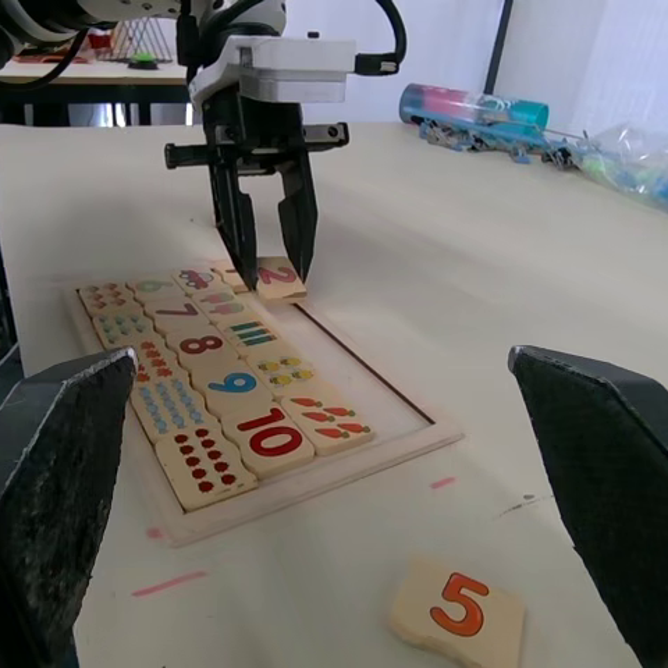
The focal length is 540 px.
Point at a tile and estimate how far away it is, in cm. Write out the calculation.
Location: (202, 462)
Opposite edges: (170, 483), (237, 449)
Span in pixels = sqrt((237 - 170)^2 + (483 - 449)^2) = 75 px
True span: about 2.9 cm
Depth = focal length * true span / span in pixels = 540 * 2.9 / 75 = 20.9 cm
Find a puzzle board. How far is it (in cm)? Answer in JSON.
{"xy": [412, 427], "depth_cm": 23.4}
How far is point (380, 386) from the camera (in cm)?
25.9
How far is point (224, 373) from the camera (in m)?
0.253
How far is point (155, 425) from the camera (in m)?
0.220
